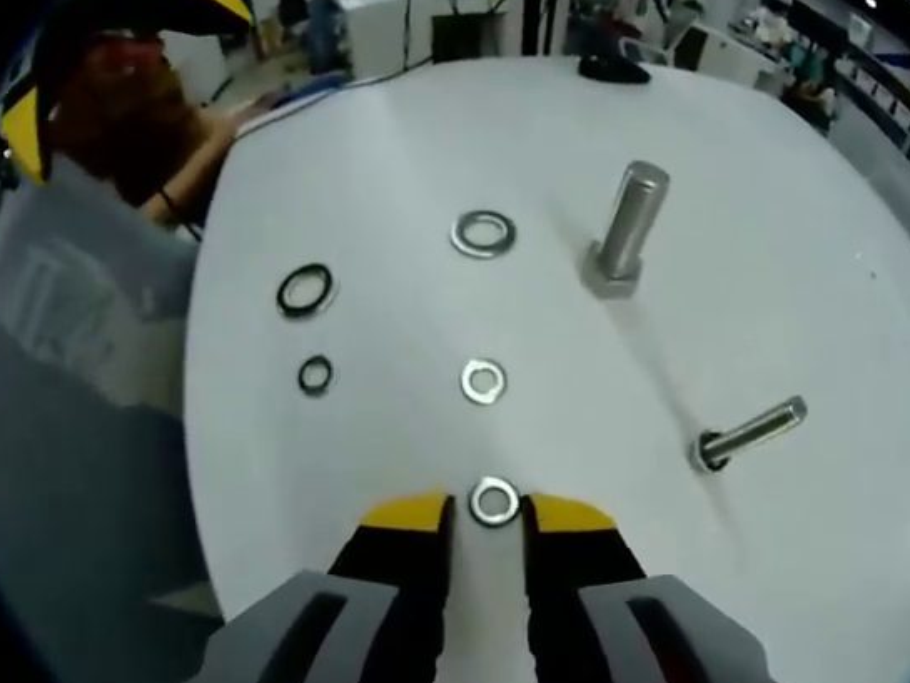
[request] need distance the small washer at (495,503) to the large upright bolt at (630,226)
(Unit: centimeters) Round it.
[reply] approx 12 cm
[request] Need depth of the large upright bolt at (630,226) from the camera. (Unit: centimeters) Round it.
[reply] Looks like 13 cm.
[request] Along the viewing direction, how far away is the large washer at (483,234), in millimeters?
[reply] About 189 mm.
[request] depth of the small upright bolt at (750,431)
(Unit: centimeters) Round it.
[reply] About 10 cm.
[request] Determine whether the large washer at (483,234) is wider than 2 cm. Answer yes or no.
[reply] Yes
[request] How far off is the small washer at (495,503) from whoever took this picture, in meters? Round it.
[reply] It's about 0.12 m away.
